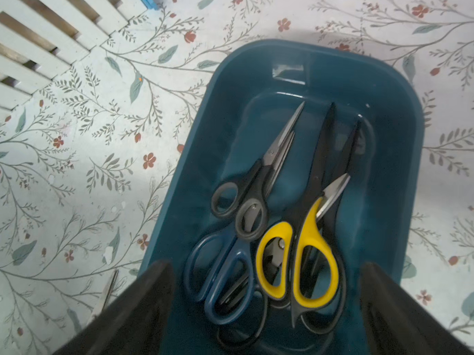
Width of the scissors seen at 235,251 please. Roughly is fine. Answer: 6 cm.
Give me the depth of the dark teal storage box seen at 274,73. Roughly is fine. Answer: 23 cm.
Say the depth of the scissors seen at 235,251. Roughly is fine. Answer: 21 cm.
